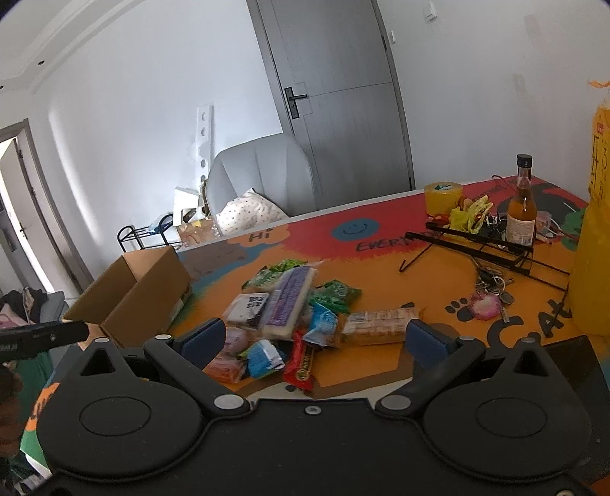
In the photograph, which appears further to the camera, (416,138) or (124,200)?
(124,200)

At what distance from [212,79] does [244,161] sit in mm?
1094

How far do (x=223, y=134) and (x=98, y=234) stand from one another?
69.31 inches

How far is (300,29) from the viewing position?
153.7 cm

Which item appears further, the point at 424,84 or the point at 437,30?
the point at 424,84

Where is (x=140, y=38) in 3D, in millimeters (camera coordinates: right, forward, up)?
(-1388, 1463, 1712)

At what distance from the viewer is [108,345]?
71mm

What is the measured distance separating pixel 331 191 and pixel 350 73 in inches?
35.98

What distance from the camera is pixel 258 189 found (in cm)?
122.0

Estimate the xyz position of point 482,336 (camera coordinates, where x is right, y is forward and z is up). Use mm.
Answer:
(189, 269, -94)

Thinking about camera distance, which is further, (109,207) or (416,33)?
(109,207)

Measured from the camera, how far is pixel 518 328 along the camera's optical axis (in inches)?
10.12

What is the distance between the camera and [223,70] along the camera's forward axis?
1675mm

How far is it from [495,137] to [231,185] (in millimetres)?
1092

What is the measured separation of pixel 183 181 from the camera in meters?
2.087

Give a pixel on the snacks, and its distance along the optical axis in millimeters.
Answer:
(293, 312), 344 millimeters

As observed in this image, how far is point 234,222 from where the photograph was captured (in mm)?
1109

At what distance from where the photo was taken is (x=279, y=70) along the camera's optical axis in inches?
66.61
